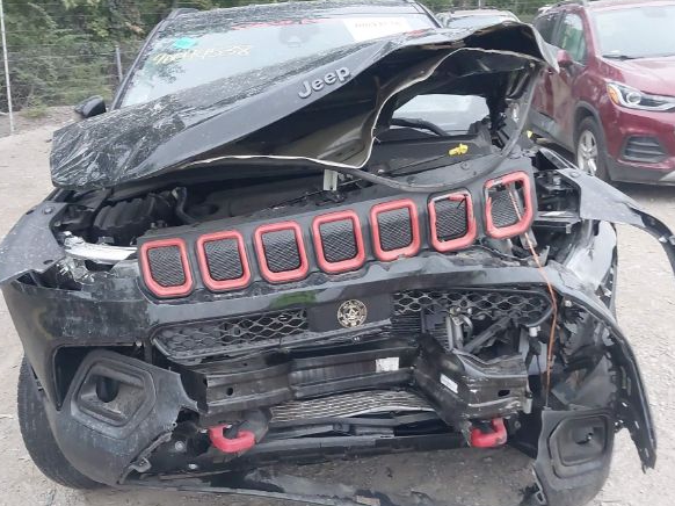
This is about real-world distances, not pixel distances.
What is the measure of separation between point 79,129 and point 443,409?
5.60ft

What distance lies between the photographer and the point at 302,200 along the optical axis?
2.48 metres

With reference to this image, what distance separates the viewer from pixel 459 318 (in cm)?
250

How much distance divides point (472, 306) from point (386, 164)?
59 cm

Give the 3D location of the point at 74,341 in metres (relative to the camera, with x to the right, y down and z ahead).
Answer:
(-0.83, 0.28, 2.36)

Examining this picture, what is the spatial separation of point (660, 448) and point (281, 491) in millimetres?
1695

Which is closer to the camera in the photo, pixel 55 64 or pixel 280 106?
pixel 280 106

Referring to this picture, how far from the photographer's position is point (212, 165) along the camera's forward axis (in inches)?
91.9

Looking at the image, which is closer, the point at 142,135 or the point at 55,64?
the point at 142,135

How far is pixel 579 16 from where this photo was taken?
803cm

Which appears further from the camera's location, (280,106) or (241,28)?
(241,28)

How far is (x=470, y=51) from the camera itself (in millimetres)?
2392

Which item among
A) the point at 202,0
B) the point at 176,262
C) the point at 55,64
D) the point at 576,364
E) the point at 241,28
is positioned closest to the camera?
the point at 176,262

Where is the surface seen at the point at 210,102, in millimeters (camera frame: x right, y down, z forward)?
(-439, -518, 2564)

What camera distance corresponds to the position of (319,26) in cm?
437

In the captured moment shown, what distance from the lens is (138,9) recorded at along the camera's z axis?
18.3 meters

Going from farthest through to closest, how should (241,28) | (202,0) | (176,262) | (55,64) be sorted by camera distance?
(202,0) > (55,64) > (241,28) > (176,262)

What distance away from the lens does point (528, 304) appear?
249 cm

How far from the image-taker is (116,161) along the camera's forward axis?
93.8 inches

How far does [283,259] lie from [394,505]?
991 millimetres

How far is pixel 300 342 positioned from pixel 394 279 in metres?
0.36

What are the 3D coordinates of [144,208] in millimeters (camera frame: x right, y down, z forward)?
(-754, -174, 2900)

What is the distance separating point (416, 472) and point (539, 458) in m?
0.64
